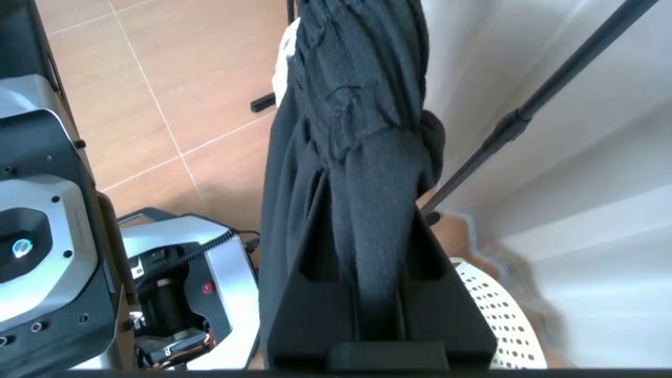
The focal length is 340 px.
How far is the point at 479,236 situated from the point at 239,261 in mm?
862

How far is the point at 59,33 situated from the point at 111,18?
227 mm

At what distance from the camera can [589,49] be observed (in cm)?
33.3

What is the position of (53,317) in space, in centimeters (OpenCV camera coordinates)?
(-27.3, 12.2, 32.1)

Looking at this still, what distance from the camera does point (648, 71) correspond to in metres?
0.546

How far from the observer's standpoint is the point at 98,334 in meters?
0.321

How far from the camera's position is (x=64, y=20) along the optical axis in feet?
4.949

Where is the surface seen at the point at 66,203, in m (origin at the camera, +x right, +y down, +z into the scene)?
(-0.282, 0.012, 0.348)

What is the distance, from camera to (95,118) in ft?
4.437

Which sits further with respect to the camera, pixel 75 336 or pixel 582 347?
pixel 582 347

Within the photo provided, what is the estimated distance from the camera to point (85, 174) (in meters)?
0.387

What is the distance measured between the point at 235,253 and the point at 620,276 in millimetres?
972

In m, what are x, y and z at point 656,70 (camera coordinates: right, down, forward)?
(0.523, -0.197, 0.537)

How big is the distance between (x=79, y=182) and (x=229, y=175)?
97.2cm

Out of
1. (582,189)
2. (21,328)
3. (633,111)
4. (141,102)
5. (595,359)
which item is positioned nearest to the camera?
(21,328)

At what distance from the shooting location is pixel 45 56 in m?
0.407

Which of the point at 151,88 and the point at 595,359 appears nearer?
the point at 595,359

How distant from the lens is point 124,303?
0.361 meters

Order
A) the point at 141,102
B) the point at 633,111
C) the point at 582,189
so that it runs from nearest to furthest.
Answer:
1. the point at 633,111
2. the point at 582,189
3. the point at 141,102

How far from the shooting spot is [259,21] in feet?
5.389

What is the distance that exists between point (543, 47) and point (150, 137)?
135.9 cm

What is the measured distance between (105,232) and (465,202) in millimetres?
1128

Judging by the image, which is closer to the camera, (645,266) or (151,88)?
(645,266)
